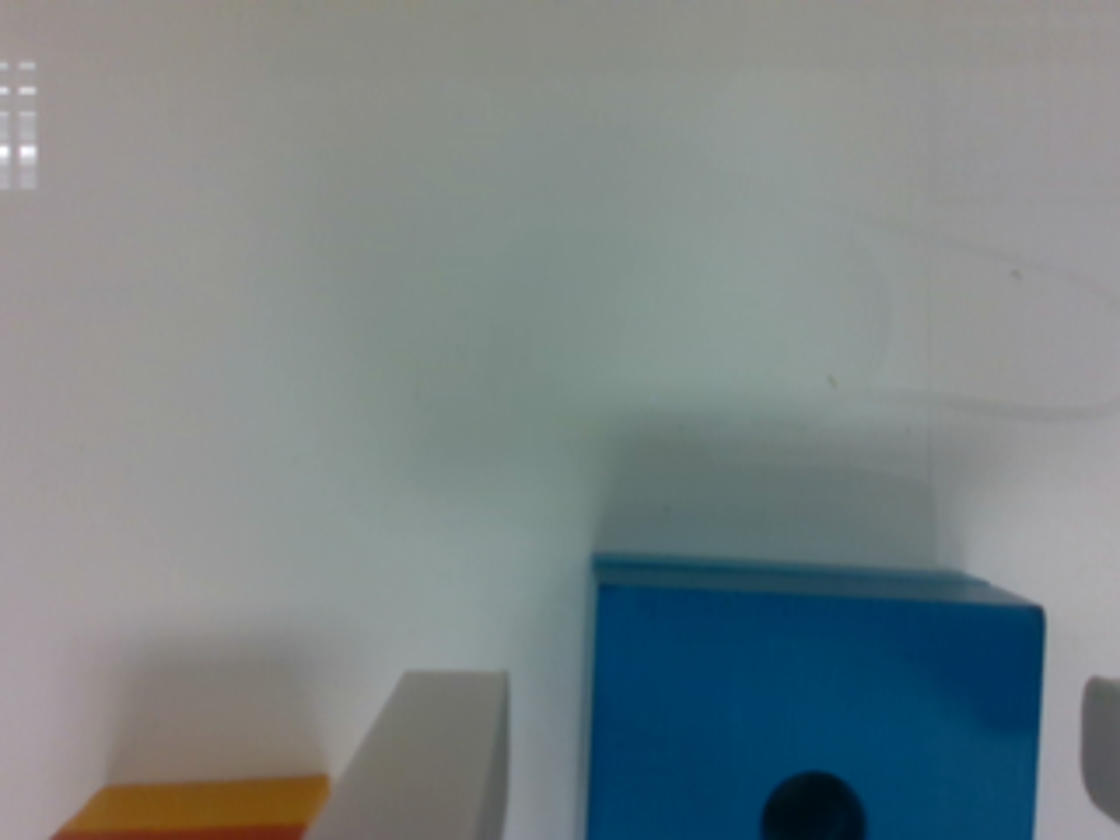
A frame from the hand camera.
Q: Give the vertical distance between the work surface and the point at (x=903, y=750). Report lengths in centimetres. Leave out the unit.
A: 3.2
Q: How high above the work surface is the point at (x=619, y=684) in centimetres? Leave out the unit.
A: 3.1
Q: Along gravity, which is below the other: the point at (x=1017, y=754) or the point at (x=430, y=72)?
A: point at (x=430, y=72)
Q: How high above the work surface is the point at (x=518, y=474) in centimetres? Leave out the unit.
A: 0.0
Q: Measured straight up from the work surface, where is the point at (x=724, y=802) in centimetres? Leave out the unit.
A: 3.2
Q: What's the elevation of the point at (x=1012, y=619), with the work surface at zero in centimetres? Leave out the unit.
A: 3.1
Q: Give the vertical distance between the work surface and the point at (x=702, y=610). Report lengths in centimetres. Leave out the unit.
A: 3.0
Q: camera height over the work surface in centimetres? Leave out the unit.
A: 19.0
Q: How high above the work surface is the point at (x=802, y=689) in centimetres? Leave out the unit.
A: 3.1
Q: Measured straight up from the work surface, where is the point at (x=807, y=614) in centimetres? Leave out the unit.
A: 3.0
